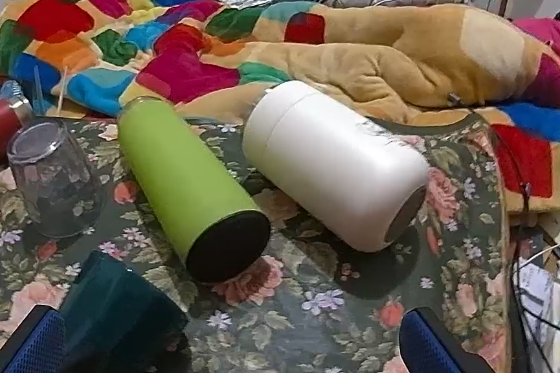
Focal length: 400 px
Prompt: To centre the teal cup in a zoomed-in view, which direction should the view window pan, right or left?
Response: left

Prompt: To slide the teal cup away from the white flask, which way do I push it, left or right, from the camera's view?
Response: left

Prompt: A scanner reads this picture one horizontal line at a time, beginning with the top line. Which of the teal cup or the white flask does it reach first?
Response: the white flask

Prompt: If the green bottle at (193, 186) were packed so it is in the same image column as the white flask, would that mean pushing it left?
Response: no

